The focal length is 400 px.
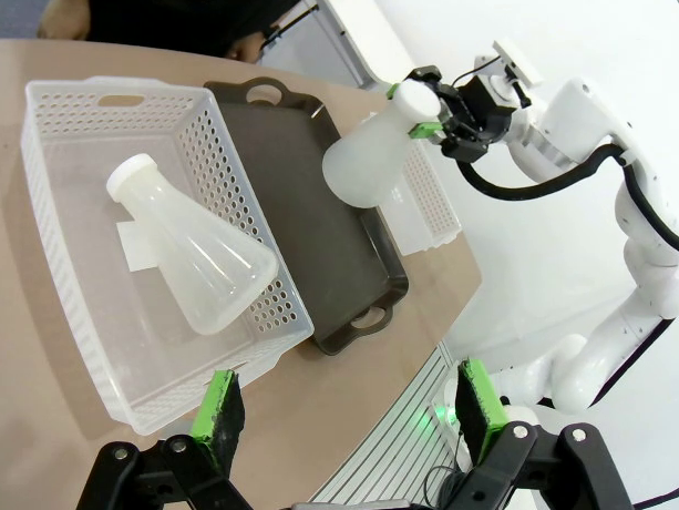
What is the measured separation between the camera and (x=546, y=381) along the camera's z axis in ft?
2.770

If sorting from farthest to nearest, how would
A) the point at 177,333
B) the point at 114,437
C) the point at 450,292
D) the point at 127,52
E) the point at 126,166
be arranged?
the point at 450,292
the point at 127,52
the point at 177,333
the point at 126,166
the point at 114,437

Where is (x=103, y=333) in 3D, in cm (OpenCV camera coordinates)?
(-20.6, 6.6, 30.2)

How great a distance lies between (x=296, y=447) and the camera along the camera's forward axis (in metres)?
0.418

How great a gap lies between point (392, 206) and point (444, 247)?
307 mm

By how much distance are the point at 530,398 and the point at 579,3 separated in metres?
1.554

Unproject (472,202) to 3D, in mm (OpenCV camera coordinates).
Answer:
(570, -229, 1644)

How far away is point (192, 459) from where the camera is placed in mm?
86

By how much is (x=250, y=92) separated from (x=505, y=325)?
146.1 centimetres

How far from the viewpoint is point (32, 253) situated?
268 millimetres

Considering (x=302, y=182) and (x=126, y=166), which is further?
(x=302, y=182)

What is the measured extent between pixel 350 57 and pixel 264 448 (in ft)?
3.816

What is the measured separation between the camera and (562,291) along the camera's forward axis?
146.6 cm

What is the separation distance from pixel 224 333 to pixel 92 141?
0.247 m

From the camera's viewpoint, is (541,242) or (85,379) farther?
(541,242)

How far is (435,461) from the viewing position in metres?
0.861

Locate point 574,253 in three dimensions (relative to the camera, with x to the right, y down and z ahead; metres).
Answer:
(0.946, -0.015, 1.423)

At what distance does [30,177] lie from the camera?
0.268 m

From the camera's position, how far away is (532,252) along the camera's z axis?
1523mm

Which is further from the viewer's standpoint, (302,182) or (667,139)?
(667,139)

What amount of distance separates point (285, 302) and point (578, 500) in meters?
0.351

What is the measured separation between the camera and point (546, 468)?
8.9cm

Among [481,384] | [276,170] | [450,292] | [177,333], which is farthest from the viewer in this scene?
[450,292]
